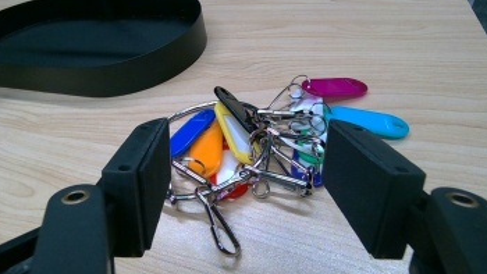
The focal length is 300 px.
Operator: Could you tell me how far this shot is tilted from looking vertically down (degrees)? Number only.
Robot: 45
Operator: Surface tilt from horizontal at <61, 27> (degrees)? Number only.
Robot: 2
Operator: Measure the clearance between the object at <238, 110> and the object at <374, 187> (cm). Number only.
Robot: 5.6
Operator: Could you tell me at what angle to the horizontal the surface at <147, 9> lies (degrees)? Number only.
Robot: 80
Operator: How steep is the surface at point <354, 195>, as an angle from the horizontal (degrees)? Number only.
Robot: 79
